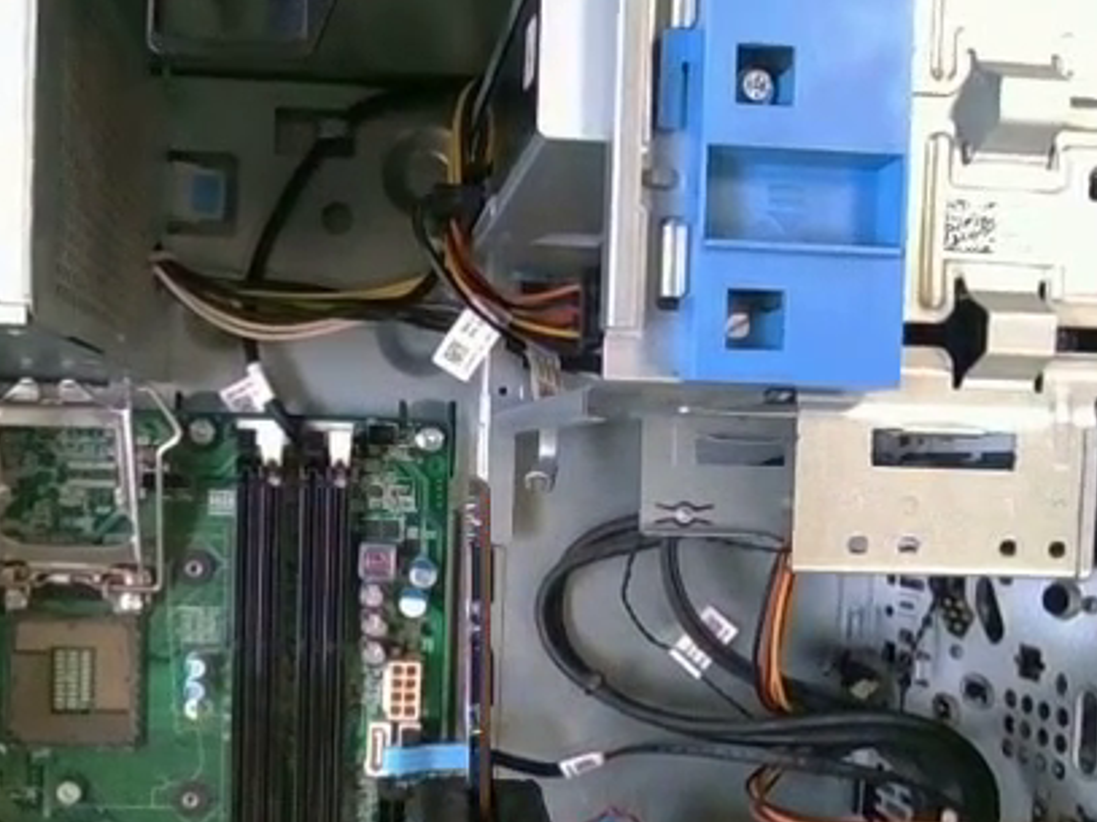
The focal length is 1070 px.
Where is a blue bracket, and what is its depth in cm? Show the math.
Location: (785, 92)
Edge pixels: (663, 150), (908, 157)
Apparent size = sqrt((908 - 663)^2 + (157 - 150)^2) = 245 px
Physical size: about 4.4 cm
Distance from the camera = focal length * physical size / apparent size = 1070 * 4.4 / 245 = 19.2 cm
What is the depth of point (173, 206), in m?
0.341
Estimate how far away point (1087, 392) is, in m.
0.204
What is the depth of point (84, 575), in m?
0.330
